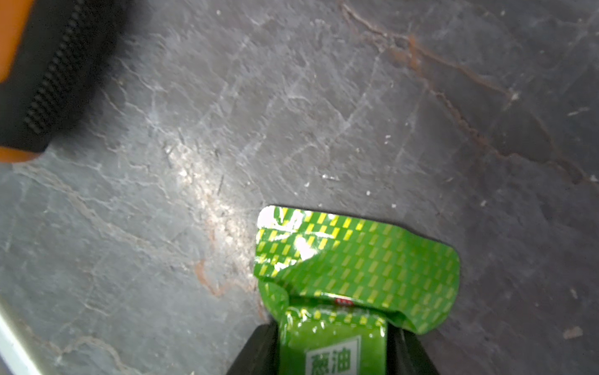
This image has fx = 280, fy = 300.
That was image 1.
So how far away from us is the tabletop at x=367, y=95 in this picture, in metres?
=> 0.093 meters.
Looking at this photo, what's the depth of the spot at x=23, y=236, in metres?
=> Approximately 0.113 meters.
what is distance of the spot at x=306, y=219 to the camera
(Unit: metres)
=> I'd say 0.093 meters.
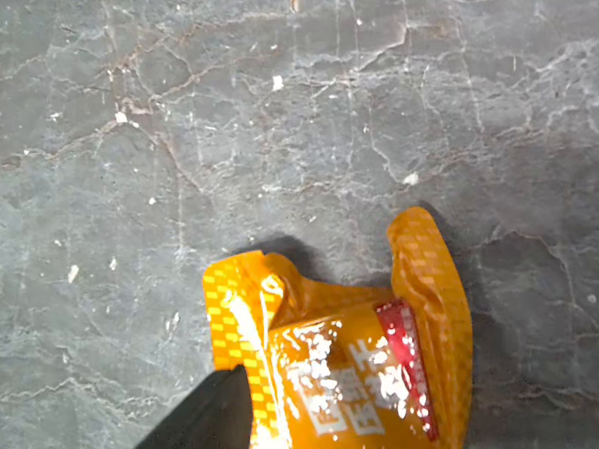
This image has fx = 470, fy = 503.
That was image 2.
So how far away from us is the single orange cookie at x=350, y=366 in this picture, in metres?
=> It's 0.118 meters away.
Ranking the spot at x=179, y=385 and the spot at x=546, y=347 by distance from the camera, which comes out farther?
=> The farther one is the spot at x=179, y=385.
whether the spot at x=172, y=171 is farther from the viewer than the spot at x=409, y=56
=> yes
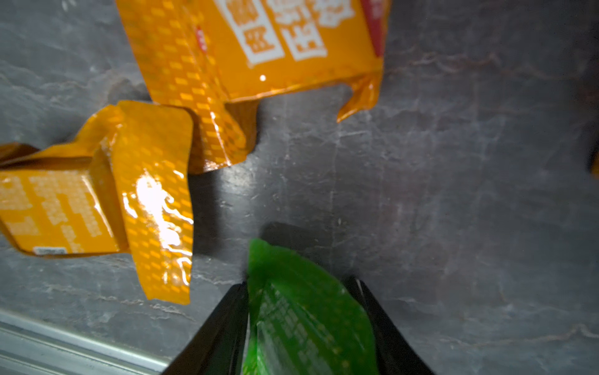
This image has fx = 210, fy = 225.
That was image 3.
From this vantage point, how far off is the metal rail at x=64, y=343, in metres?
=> 0.129 meters.
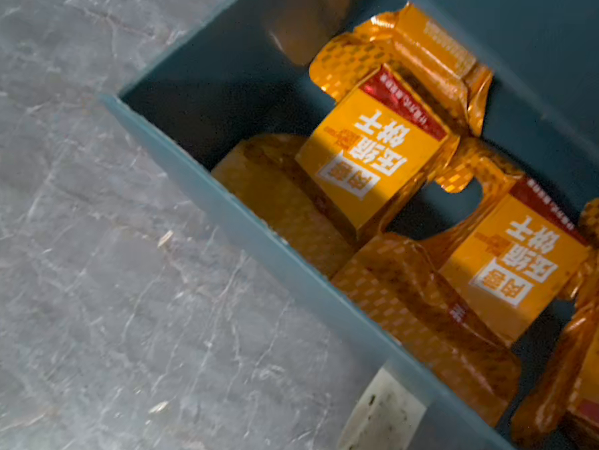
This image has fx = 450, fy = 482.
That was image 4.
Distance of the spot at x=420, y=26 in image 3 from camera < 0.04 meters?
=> no
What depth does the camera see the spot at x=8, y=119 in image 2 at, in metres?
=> It's roughly 0.215 meters from the lens.
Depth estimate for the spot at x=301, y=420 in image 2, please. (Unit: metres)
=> 0.127 meters or so.
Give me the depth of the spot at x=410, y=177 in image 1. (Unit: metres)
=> Looks like 0.092 meters.
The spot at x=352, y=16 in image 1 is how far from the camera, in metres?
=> It's 0.093 meters away.
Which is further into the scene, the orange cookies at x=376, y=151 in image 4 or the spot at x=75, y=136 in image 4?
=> The spot at x=75, y=136 in image 4 is the more distant one.
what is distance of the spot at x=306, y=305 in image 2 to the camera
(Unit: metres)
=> That's 0.138 meters.
